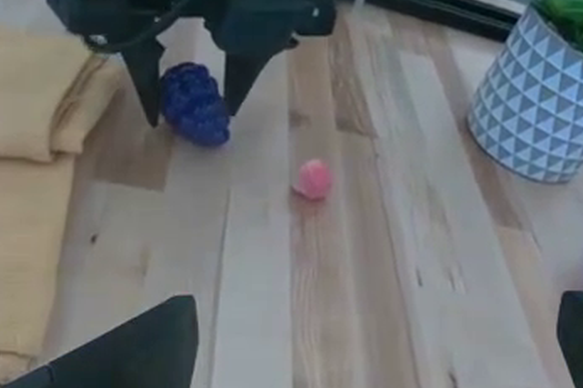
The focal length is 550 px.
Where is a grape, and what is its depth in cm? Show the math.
Position in the image: (195, 103)
Edge pixels: (195, 64), (195, 143)
Size in pixels = 143 − 64 = 79 px
True size ≈ 5.6 cm
Distance from the camera = focal length × true size ÷ size in pixels = 550 × 5.6 ÷ 79 = 39.0 cm
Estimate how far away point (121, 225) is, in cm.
33.5
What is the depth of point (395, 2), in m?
0.700
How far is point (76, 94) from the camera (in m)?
0.364
